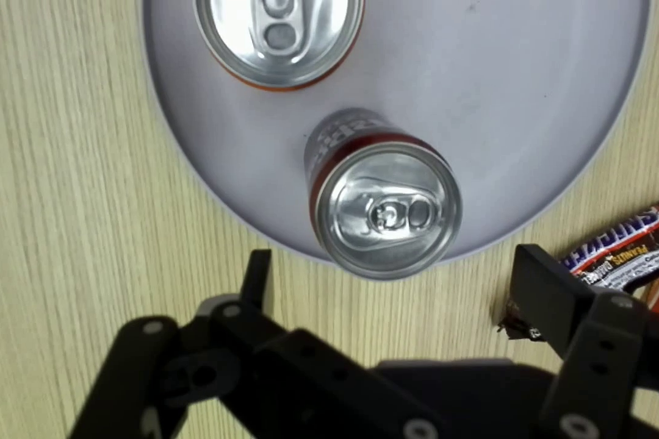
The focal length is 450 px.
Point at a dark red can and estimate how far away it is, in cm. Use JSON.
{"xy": [388, 207], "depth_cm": 16.3}
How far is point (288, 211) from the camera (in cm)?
26.4
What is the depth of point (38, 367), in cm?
29.4
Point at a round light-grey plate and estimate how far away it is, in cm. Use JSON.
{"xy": [494, 122], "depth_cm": 25.9}
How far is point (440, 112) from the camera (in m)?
0.256
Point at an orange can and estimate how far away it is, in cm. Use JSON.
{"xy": [280, 36], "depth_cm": 14.4}
